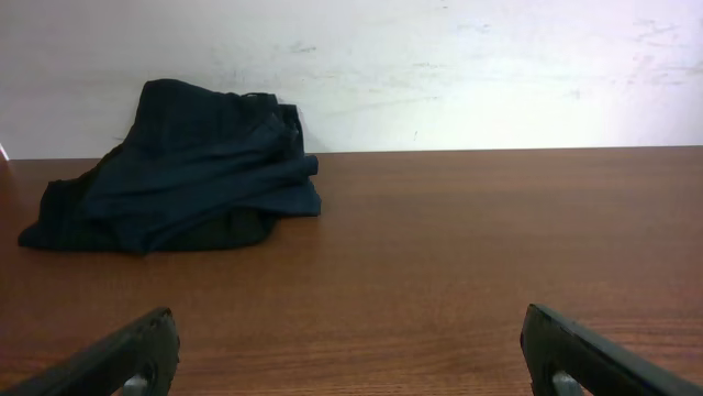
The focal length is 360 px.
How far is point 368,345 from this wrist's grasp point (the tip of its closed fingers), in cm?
21.0

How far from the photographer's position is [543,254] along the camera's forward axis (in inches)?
15.21

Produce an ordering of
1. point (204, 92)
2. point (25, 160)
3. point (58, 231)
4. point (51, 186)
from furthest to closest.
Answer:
point (25, 160)
point (204, 92)
point (51, 186)
point (58, 231)

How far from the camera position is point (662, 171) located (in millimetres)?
568

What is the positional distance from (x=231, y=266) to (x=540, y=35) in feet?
1.849

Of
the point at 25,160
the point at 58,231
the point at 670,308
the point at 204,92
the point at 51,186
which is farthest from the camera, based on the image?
the point at 25,160

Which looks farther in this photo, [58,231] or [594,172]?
[594,172]

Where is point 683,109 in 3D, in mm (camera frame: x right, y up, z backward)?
(583, 157, -622)

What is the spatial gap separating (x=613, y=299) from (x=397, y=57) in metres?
0.430

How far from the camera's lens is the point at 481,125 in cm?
62.3

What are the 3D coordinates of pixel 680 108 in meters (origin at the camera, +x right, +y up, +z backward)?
(0.576, 0.159, -0.620)

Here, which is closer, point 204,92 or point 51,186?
point 51,186

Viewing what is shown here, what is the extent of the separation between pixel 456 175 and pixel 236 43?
394mm

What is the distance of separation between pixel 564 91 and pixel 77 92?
803 millimetres

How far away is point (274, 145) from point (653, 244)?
1.461 feet

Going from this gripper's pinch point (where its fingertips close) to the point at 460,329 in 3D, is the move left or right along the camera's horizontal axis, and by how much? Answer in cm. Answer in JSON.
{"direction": "right", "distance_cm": 9.2}

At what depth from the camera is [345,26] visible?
0.539m

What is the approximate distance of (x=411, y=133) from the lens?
62.5 cm

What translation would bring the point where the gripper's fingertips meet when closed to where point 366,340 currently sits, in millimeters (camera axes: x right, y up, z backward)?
(12, -82, -195)

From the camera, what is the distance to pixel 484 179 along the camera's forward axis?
539 millimetres

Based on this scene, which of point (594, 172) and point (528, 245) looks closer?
point (528, 245)

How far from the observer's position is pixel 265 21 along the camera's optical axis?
53.0 cm

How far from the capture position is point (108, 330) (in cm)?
29.9

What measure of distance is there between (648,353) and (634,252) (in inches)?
5.81

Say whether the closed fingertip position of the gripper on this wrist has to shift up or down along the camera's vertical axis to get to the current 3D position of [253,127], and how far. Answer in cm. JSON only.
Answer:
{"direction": "up", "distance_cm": 12.0}

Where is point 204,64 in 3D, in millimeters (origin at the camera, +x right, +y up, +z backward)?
(-232, 211, -556)

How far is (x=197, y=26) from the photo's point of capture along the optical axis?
0.530 metres
